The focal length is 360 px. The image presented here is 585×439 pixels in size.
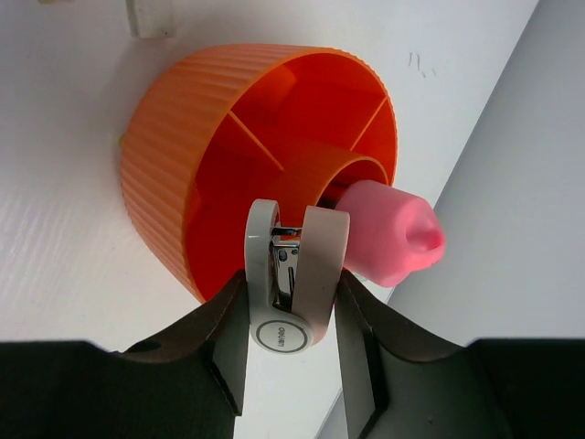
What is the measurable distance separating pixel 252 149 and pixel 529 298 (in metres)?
0.517

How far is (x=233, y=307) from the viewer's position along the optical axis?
0.102 metres

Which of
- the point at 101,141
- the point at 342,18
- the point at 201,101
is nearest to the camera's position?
the point at 201,101

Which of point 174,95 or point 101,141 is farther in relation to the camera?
point 101,141

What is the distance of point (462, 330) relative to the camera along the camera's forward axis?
54.9cm

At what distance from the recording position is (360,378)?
8.3 centimetres

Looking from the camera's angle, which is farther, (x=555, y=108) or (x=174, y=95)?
(x=555, y=108)

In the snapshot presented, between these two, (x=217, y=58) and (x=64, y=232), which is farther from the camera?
(x=64, y=232)

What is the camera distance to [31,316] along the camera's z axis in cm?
19.9

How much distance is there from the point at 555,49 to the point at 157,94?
648mm

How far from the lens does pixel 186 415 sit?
0.198ft

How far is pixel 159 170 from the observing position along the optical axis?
0.498 ft

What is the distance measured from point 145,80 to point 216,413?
181mm

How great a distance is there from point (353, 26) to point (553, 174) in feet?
1.369

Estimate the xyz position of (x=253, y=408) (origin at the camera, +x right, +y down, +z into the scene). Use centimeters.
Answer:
(-5.1, 20.5, 39.8)

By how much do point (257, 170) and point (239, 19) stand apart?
4.49 inches

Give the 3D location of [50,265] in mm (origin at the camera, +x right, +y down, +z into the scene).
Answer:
(-137, 23, 196)

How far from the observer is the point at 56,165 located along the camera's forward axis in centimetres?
18.0

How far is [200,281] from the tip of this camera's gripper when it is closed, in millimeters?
53

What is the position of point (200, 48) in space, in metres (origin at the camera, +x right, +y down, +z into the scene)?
(-0.058, -0.104, 0.210)

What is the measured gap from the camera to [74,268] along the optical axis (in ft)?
0.673

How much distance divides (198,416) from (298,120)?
18.6cm

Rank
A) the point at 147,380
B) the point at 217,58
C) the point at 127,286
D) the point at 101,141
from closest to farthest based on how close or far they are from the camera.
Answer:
the point at 147,380 → the point at 217,58 → the point at 101,141 → the point at 127,286

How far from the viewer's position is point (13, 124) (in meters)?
0.163

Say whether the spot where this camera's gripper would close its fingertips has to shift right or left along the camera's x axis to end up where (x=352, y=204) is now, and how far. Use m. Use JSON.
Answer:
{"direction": "right", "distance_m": 0.025}

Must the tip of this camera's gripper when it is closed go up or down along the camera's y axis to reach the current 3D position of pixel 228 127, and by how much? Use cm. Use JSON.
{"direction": "up", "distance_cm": 6.1}

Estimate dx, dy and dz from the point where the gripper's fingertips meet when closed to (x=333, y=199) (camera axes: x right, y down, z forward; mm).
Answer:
(18, -32, 8)
